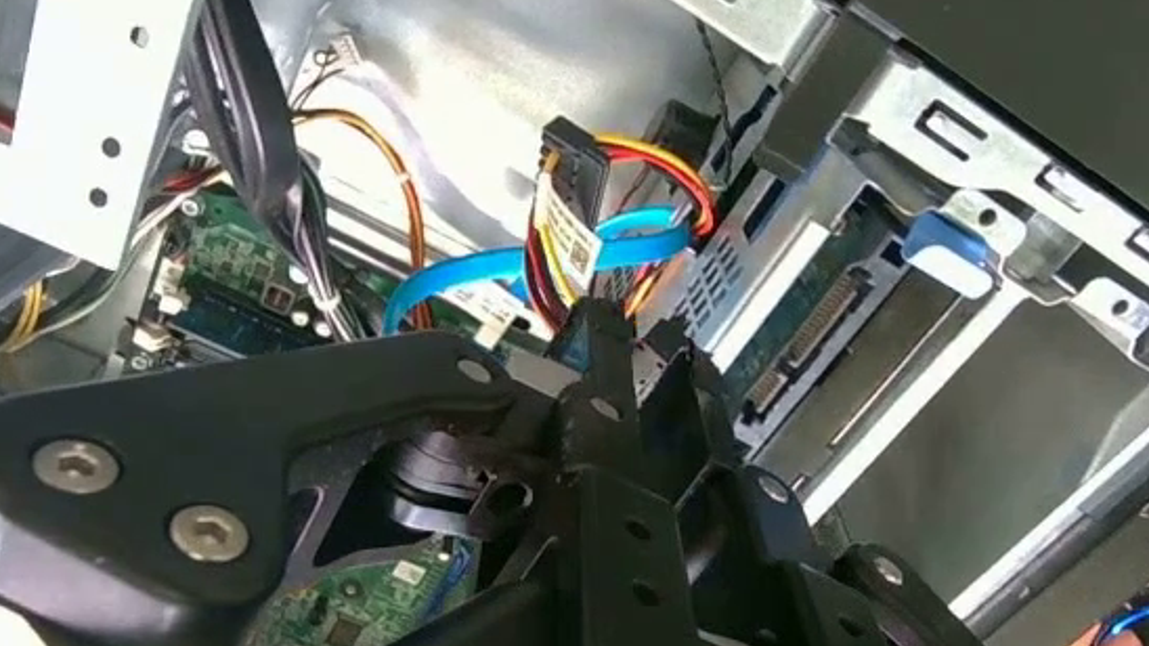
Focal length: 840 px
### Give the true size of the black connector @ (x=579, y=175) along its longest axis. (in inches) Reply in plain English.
The physical length of the black connector @ (x=579, y=175) comes to roughly 0.8 inches.

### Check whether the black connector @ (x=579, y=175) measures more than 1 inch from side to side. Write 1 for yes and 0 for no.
0

